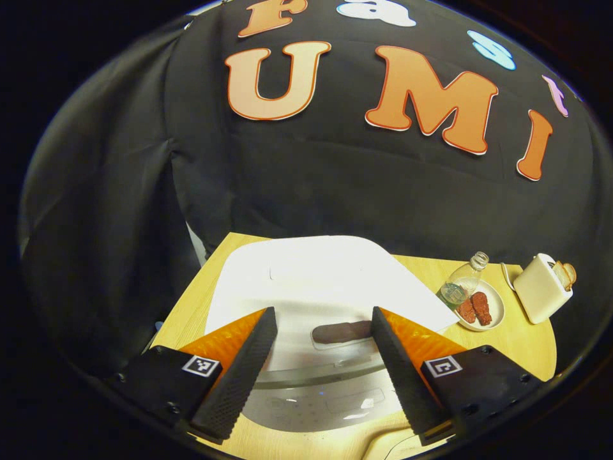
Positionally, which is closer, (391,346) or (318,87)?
(391,346)

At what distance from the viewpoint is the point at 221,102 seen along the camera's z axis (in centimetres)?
48.8

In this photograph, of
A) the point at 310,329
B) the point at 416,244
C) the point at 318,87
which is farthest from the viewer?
the point at 416,244

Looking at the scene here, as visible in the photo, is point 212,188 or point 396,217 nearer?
point 396,217

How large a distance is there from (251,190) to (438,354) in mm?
676

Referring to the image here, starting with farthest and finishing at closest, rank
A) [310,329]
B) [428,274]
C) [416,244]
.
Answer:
[416,244] → [428,274] → [310,329]

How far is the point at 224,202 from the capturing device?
756mm

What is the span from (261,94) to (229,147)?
226mm

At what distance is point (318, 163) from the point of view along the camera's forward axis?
0.529m

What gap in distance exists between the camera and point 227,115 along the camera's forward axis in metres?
0.514

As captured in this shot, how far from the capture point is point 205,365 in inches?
2.49

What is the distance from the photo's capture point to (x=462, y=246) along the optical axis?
55.5 cm

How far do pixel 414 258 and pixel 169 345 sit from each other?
2.267 feet

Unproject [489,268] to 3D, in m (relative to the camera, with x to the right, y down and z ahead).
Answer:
(0.607, 0.146, 0.468)

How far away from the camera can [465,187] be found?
0.443 metres

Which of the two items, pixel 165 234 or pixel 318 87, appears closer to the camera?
pixel 318 87

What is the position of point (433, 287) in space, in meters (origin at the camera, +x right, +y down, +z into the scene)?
(0.325, 0.170, 0.433)

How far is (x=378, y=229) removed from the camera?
0.605 m

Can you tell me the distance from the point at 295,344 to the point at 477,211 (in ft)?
2.150

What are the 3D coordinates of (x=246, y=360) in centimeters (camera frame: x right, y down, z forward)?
(-3.3, 7.5, 8.2)

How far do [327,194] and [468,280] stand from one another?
1.450 feet

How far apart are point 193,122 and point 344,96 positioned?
1.698ft

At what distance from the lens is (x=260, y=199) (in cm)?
66.7
